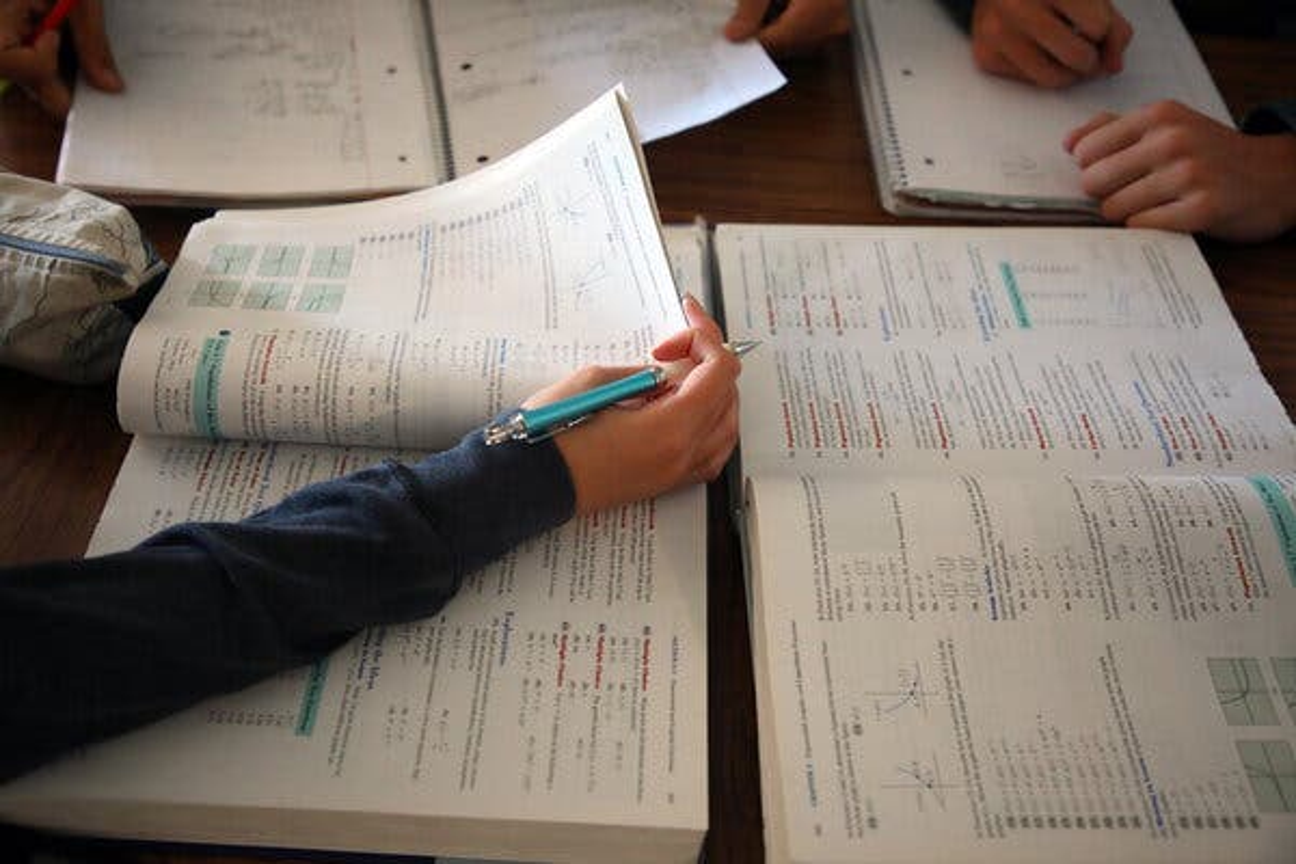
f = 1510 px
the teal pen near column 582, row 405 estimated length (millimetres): 130
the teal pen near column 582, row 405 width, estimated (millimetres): 12
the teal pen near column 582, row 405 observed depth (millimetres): 692
